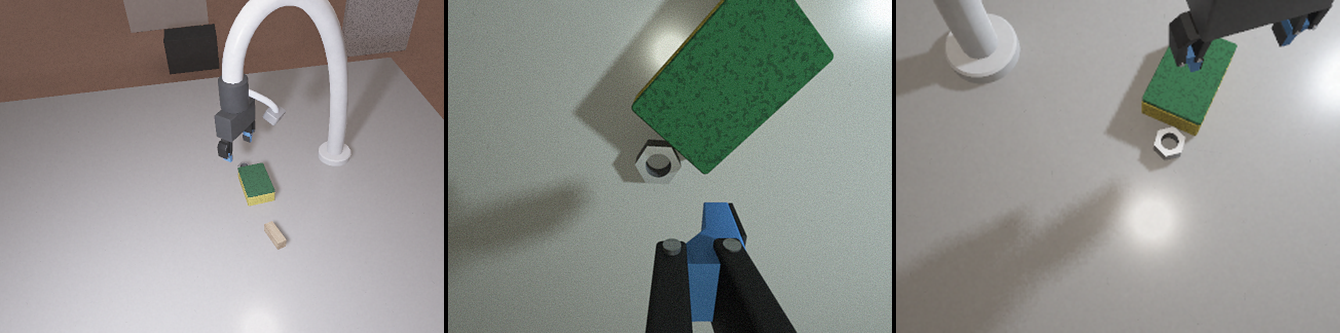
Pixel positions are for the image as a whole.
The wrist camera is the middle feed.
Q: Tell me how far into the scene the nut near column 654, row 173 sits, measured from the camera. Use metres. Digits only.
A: 0.226
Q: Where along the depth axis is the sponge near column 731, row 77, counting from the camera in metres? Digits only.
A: 0.169
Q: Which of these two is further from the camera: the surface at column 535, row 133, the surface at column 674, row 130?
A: surface at column 535, row 133
